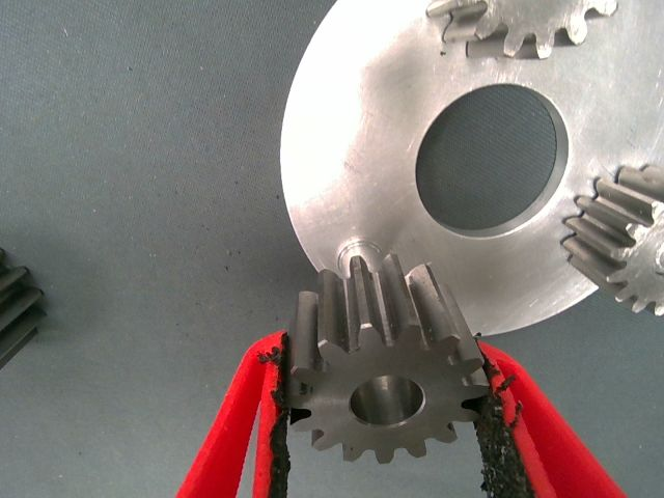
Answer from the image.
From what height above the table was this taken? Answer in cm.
13.7
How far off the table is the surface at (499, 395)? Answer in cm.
8.1
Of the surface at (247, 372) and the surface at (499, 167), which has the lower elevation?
surface at (499, 167)
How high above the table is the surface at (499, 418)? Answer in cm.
8.4
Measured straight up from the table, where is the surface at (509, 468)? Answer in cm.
9.0
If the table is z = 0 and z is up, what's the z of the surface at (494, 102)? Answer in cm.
0.0
